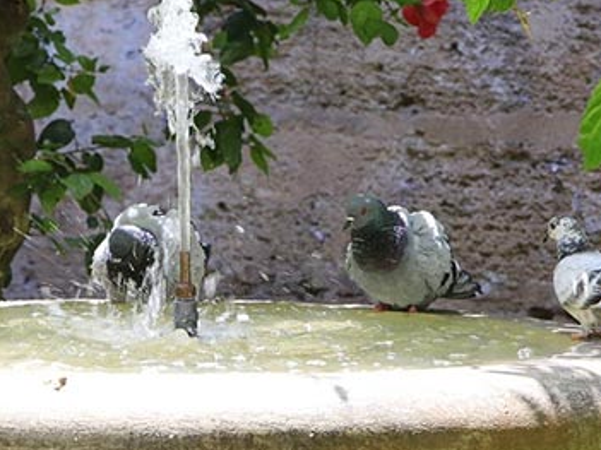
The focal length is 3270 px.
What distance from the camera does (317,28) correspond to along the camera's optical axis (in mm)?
9714

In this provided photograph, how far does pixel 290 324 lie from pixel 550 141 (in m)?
3.34

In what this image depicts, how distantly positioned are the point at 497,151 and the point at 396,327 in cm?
351

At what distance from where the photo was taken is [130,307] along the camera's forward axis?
6700 millimetres

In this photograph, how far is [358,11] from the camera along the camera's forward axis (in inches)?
270

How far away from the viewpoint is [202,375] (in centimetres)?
403

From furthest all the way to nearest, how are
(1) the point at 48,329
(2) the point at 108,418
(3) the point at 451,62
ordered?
(3) the point at 451,62
(1) the point at 48,329
(2) the point at 108,418

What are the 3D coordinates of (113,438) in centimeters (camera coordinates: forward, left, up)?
(376, 22, -25)

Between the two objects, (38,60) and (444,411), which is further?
(38,60)

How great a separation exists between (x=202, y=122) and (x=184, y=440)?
3937 mm

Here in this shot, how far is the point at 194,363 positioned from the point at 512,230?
4.74m

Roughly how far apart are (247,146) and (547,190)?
90 cm

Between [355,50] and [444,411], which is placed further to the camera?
[355,50]

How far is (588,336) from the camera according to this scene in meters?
5.74

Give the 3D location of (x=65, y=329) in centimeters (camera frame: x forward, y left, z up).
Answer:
(599, 43, -19)

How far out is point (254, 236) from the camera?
32.3ft

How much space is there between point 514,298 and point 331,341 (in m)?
3.96

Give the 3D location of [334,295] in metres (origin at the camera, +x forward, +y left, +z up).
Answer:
(9.88, -0.10, -0.21)

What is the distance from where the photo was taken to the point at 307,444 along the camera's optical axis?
3.81 metres

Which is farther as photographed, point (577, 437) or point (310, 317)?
point (310, 317)

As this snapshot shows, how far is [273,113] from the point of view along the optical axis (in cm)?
979

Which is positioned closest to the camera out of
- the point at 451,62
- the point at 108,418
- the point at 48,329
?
the point at 108,418

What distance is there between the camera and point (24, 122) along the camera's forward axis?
294 inches
